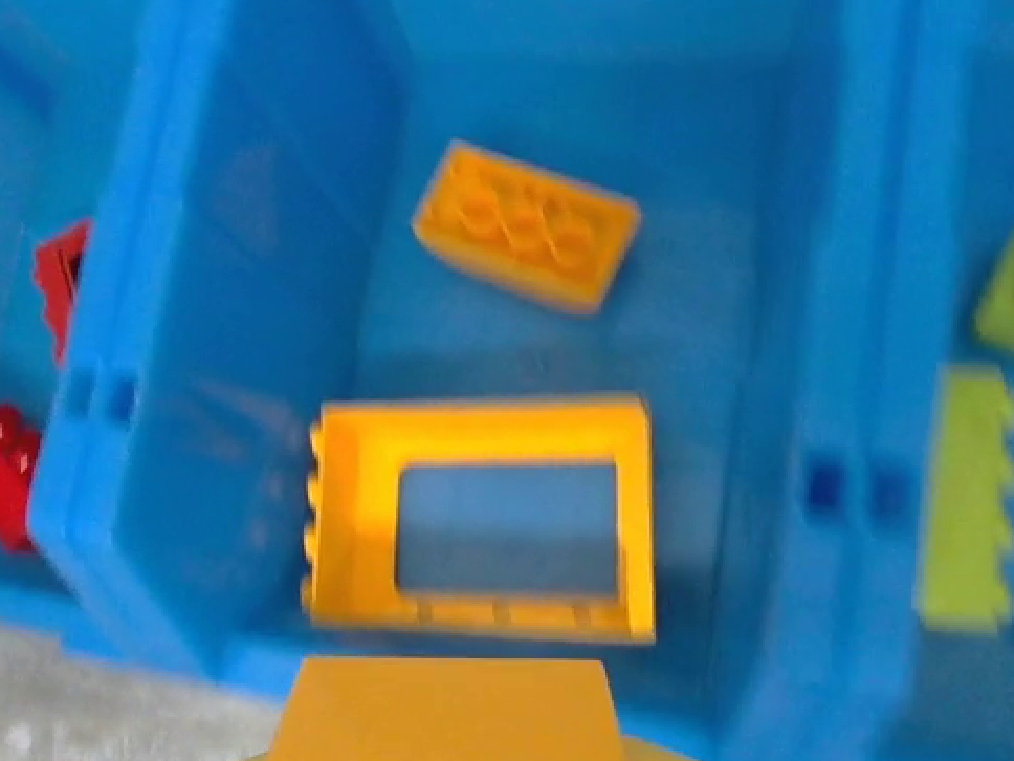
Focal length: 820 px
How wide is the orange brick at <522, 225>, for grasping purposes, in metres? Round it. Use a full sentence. The width across the orange brick at <522, 225> works out to 0.04 metres.
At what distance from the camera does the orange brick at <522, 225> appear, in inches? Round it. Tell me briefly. The orange brick at <522, 225> sits 10 inches from the camera.
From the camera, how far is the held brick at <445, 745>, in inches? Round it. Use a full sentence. In camera coordinates, the held brick at <445, 745> has a depth of 3 inches.
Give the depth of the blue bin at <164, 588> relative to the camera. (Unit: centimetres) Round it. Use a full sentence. The camera is separated from the blue bin at <164, 588> by 19 centimetres.
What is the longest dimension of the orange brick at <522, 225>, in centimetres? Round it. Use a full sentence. Based on the photo, the length of the orange brick at <522, 225> is estimated at 7 centimetres.
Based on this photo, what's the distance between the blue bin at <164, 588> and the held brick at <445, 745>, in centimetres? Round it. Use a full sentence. Measured in 3D, the distance from the blue bin at <164, 588> to the held brick at <445, 745> is 14 centimetres.
